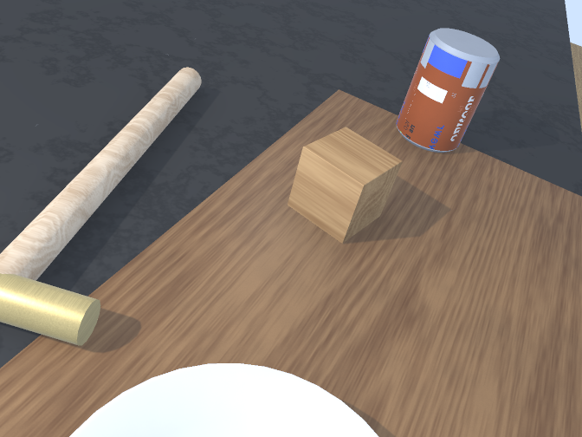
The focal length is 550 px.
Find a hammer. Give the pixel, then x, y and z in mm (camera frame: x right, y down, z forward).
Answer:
(50, 234), at (-147, 10, 345)

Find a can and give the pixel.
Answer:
[446, 89]

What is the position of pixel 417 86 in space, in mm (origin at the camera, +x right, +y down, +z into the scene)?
(130, -136, 561)

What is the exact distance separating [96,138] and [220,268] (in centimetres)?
17.7

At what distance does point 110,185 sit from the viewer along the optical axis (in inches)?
15.90

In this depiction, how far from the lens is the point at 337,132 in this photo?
0.45m

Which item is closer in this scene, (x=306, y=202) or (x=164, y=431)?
(x=164, y=431)

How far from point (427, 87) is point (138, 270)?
341 mm

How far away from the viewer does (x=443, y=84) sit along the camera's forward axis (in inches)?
21.10

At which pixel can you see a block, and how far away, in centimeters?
(343, 183), 41.0 centimeters

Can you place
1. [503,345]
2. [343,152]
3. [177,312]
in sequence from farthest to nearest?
1. [343,152]
2. [503,345]
3. [177,312]

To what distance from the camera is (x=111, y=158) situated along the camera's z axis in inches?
16.27

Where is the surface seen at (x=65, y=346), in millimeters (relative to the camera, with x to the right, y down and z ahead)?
(-126, 71, 315)

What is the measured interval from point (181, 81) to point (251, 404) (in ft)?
1.10

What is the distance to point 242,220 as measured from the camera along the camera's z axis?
430 mm

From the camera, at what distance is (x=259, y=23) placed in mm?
757

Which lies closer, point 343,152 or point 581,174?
point 343,152

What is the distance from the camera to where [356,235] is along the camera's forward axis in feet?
1.47

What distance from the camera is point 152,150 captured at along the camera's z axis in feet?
1.57

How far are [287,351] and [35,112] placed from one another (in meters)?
0.31
